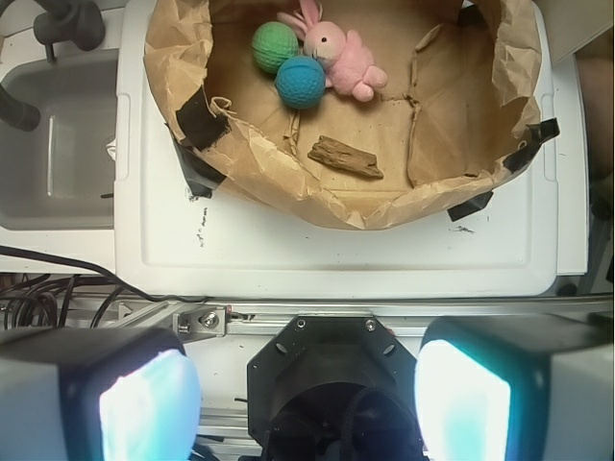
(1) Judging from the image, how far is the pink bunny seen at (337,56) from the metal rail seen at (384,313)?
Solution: Somewhere around 223 mm.
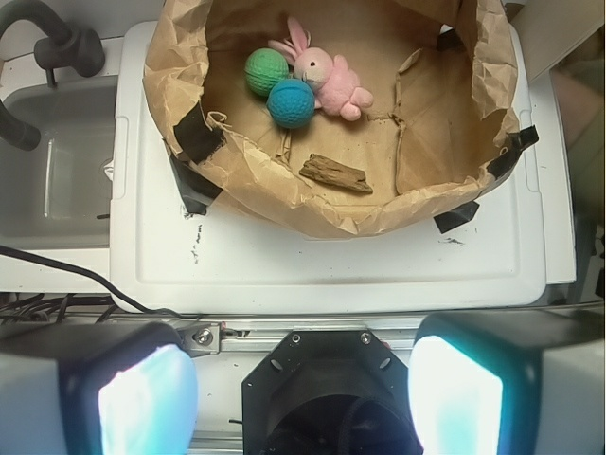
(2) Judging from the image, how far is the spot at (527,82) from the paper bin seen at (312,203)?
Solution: Somewhere around 295 mm.
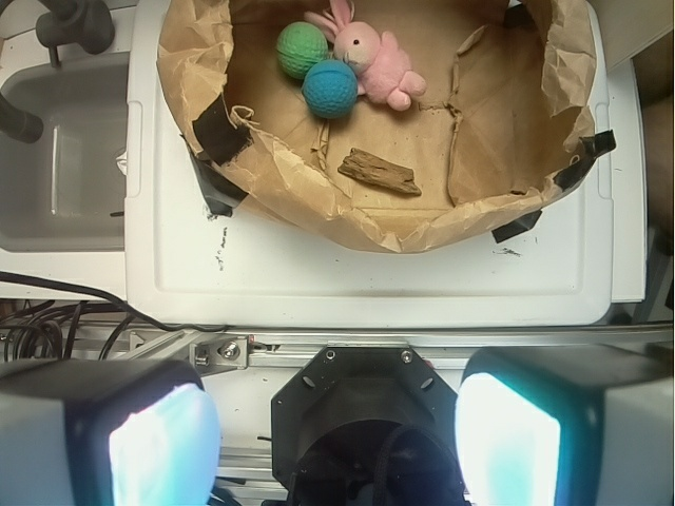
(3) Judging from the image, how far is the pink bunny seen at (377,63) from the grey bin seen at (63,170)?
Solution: Somewhere around 355 mm.
